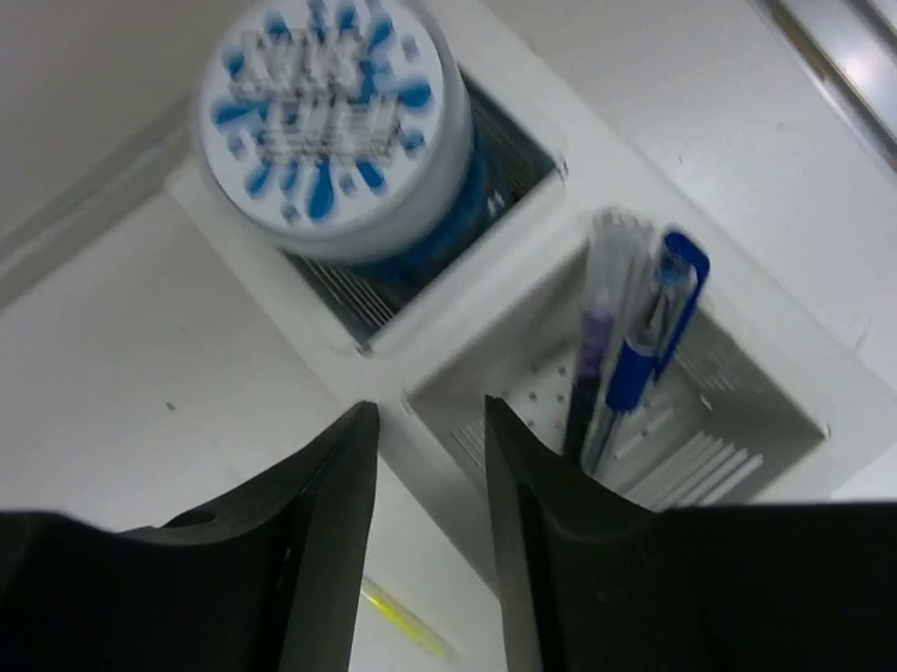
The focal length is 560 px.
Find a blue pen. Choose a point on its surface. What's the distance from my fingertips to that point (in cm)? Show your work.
Where the fingertips would meet: at (431, 411), depth ≈ 14.9 cm
Blue pen: at (662, 321), depth ≈ 13.9 cm
Ahead = object depth - fingertip depth = 13.9 - 14.9 = -1.0 cm
Right of the fingertips ≈ 5.8 cm
Down from the fingertips ≈ -2.4 cm
Distance = √(ahead² + right² + down²) = √((-1.0)² + 5.8² + (-2.4)²) = 6.4 cm
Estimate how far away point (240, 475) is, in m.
0.308
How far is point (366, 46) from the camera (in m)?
0.115
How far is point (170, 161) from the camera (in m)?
0.332
